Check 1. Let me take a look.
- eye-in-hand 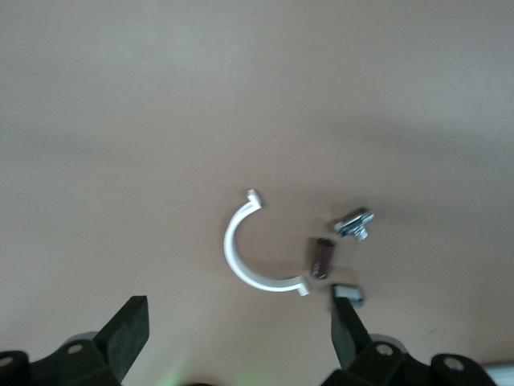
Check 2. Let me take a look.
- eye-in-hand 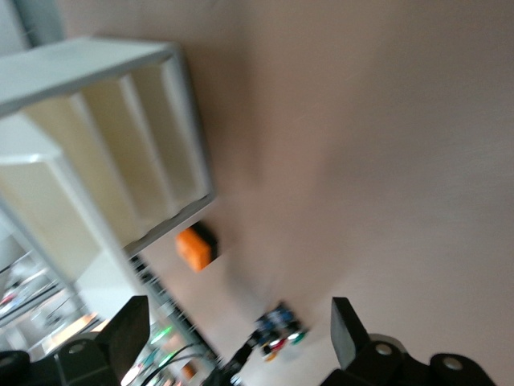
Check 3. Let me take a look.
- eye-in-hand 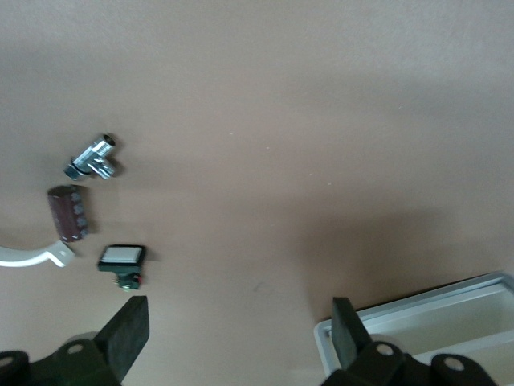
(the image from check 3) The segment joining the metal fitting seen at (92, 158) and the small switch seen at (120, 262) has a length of 12.8 cm.
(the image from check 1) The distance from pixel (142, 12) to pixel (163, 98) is 11.3 cm.
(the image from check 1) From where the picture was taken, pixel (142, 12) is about 41.8 cm away.
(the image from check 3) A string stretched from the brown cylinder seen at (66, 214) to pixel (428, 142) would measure 41.1 cm.
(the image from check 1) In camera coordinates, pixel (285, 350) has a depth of 59.4 cm.
